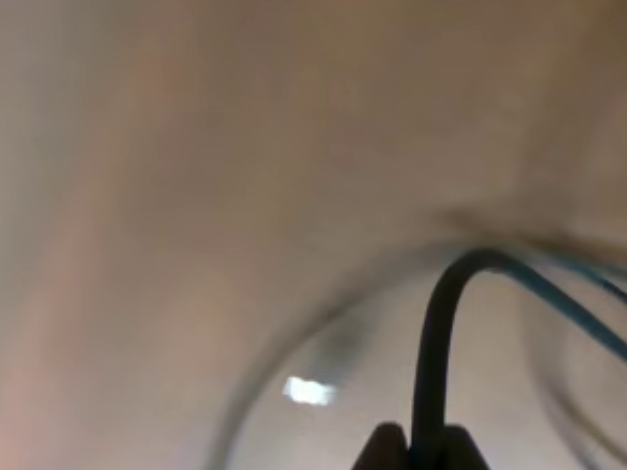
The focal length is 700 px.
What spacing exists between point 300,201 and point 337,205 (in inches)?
0.95

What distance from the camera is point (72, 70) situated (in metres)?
0.48

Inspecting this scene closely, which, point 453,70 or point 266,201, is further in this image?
point 266,201

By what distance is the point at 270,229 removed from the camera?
38.3cm

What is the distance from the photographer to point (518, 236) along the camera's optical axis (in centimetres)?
29.4

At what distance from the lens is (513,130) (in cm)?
29.5

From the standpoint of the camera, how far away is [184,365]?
1.390 ft

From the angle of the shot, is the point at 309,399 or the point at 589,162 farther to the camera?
the point at 309,399

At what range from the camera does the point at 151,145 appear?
44.3cm

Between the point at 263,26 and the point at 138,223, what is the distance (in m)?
0.15

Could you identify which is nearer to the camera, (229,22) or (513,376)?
(513,376)

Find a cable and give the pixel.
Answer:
(438, 333)

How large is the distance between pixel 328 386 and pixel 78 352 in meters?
0.20

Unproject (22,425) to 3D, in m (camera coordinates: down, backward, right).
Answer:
(0.130, -0.522, -0.196)

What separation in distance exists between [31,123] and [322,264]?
0.785ft

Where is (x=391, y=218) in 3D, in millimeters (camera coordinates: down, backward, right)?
(-8, -335, 38)

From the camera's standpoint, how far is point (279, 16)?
0.38 meters

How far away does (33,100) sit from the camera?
476mm
